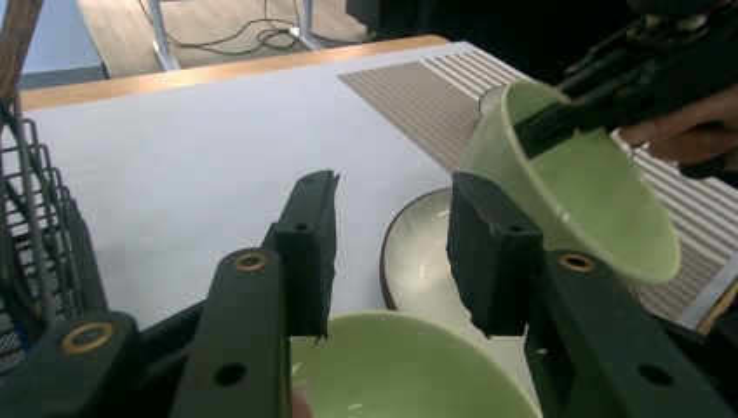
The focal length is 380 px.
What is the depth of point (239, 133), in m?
0.397
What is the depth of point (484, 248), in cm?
8.3
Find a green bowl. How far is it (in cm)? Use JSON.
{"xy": [392, 368], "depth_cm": 18.2}
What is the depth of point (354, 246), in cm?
31.0
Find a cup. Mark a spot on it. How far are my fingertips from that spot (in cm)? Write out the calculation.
Where the fingertips would meet: pixel (385, 192), depth ≈ 10.8 cm
Cup: pixel (580, 188), depth ≈ 23.8 cm
Forward = object depth - fingertip depth = 23.8 - 10.8 = 13.0 cm
Right of the fingertips ≈ 13.0 cm
Down from the fingertips ≈ -0.8 cm
Distance = √(forward² + right² + down²) = √(13.0² + 13.0² + (-0.8)²) = 18.4 cm
